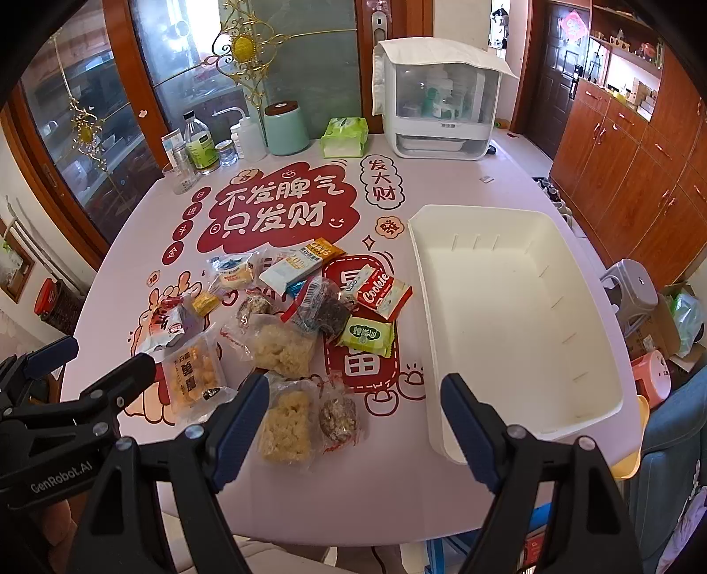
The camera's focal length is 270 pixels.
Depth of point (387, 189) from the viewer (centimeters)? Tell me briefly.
From the viewpoint of this photo, point (387, 189) is 50.6 centimeters away.
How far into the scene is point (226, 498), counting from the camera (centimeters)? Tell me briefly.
Seen from the camera, point (226, 498) lies at a depth of 24.1 centimeters.
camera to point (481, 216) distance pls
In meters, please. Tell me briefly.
Point (481, 216) lies at roughly 0.348 meters from the camera.
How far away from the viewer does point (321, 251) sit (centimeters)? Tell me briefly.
Measured from the camera, point (321, 251) is 39.7 centimeters away.
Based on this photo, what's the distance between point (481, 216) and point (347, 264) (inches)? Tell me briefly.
Between point (481, 216) and point (347, 264), the distance is 8.5 inches.
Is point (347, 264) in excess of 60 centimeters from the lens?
Nope
